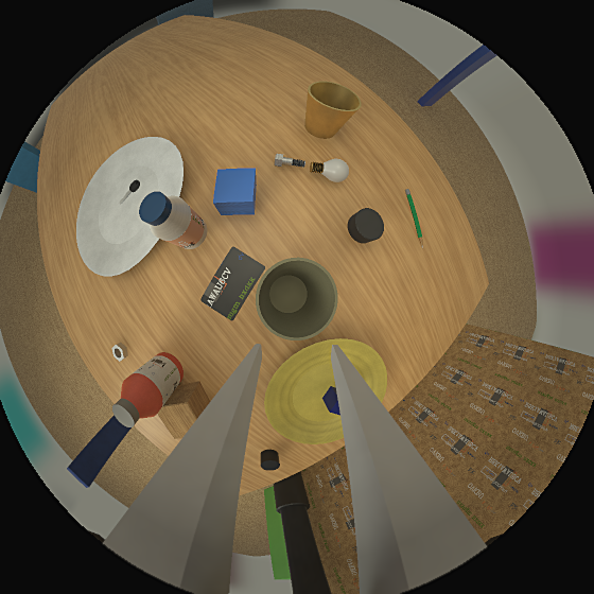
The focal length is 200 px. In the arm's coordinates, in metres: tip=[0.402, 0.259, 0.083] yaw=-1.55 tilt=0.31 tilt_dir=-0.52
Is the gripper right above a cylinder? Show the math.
Cylinder: pixel (366, 226)
Spot straight below the gripper: (277, 308)
Gap right in the image ≈ 0.117 m
Gap up in the image ≈ 0.114 m
Image right, in the arm's axes = (cos(yaw), sin(yaw)) = (cos(-1.55), sin(-1.55)) = (0.021, -1.000)
Image up, in the arm's axes = (-sin(yaw), cos(yaw)) = (1.000, 0.021)
Move = gap right * image right + gap up * image up = 0.117 * (0.021, -1.000) + 0.114 * (1.000, 0.021) = (0.116, -0.115) m
Target = tip + move = (0.402, 0.259) + (0.116, -0.115) = (0.518, 0.144) m
Distance to move = sqrt(0.116^2 + (-0.115)^2) = 0.163 m
Lined up (within 0.02 m)? 0.163 >= 0.02, so no
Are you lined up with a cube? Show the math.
Cube: pixel (236, 191)
Spot straight below the gripper: (277, 308)
Gap right in the image ≈ -0.053 m
Gap up in the image ≈ 0.141 m
Image right, in the arm's axes = (cos(yaw), sin(yaw)) = (cos(-1.55), sin(-1.55)) = (0.021, -1.000)
Image up, in the arm's axes = (-sin(yaw), cos(yaw)) = (1.000, 0.021)
Move = gap right * image right + gap up * image up = -0.053 * (0.021, -1.000) + 0.141 * (1.000, 0.021) = (0.140, 0.056) m
Target = tip + move = (0.402, 0.259) + (0.140, 0.056) = (0.542, 0.315) m
Distance to move = sqrt(0.140^2 + 0.056^2) = 0.151 m
Lined up (within 0.02 m)? 0.151 >= 0.02, so no
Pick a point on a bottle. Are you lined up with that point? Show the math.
Bottle: pixel (173, 220)
Spot straight below the gripper: (277, 308)
Gap right in the image ≈ -0.106 m
Gap up in the image ≈ 0.096 m
Image right, in the arm's axes = (cos(yaw), sin(yaw)) = (cos(-1.55), sin(-1.55)) = (0.021, -1.000)
Image up, in the arm's axes = (-sin(yaw), cos(yaw)) = (1.000, 0.021)
Move = gap right * image right + gap up * image up = -0.106 * (0.021, -1.000) + 0.096 * (1.000, 0.021) = (0.094, 0.108) m
Target = tip + move = (0.402, 0.259) + (0.094, 0.108) = (0.496, 0.367) m
Distance to move = sqrt(0.094^2 + 0.108^2) = 0.143 m
Lined up (within 0.02 m)? 0.143 >= 0.02, so no
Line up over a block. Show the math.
Block: pixel (331, 400)
Spot straight below the gripper: (277, 308)
Gap right in the image ≈ 0.074 m
Gap up in the image ≈ -0.135 m
Image right, in the arm's axes = (cos(yaw), sin(yaw)) = (cos(-1.55), sin(-1.55)) = (0.021, -1.000)
Image up, in the arm's axes = (-sin(yaw), cos(yaw)) = (1.000, 0.021)
Move = gap right * image right + gap up * image up = 0.074 * (0.021, -1.000) + (-0.135) * (1.000, 0.021) = (-0.133, -0.077) m
Target = tip + move = (0.402, 0.259) + (-0.133, -0.077) = (0.269, 0.182) m
Distance to move = sqrt((-0.133)^2 + (-0.077)^2) = 0.154 m
Lined up to begin with (within 0.02 m)? 0.154 >= 0.02, so no
